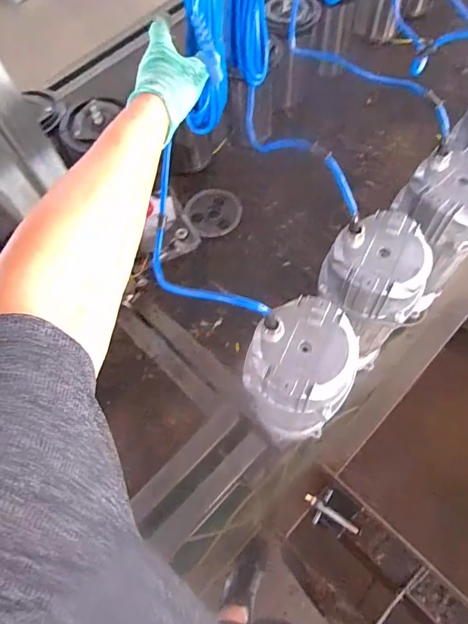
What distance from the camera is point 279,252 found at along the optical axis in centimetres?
86.6

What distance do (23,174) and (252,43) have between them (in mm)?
364

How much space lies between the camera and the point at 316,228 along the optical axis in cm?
87.8

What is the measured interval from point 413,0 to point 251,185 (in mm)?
773

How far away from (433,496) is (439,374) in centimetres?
28.8

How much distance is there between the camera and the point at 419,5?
3.796 ft

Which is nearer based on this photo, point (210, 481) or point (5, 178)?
point (5, 178)

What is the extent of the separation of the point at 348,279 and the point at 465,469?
27.84 inches

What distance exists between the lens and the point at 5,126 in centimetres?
46.5

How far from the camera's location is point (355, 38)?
1.006 m

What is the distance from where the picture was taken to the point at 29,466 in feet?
0.709

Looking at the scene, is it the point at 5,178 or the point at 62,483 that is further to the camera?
the point at 5,178

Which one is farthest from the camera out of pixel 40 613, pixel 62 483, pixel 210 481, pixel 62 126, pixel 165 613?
pixel 62 126

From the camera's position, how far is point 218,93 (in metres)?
0.581

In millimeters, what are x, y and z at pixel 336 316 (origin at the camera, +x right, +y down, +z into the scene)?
(118, 5, 473)

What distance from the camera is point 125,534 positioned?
267 mm

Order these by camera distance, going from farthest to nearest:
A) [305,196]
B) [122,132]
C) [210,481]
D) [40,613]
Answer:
[305,196]
[210,481]
[122,132]
[40,613]

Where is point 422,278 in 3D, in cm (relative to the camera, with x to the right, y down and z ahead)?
(22.9, -4.1, 49.9)

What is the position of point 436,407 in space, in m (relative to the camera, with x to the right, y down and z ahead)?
(0.474, 0.225, 0.963)

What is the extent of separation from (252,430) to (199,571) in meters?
0.828

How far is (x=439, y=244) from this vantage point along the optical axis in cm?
56.9

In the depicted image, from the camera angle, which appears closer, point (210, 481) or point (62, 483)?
point (62, 483)

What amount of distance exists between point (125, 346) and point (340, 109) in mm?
800
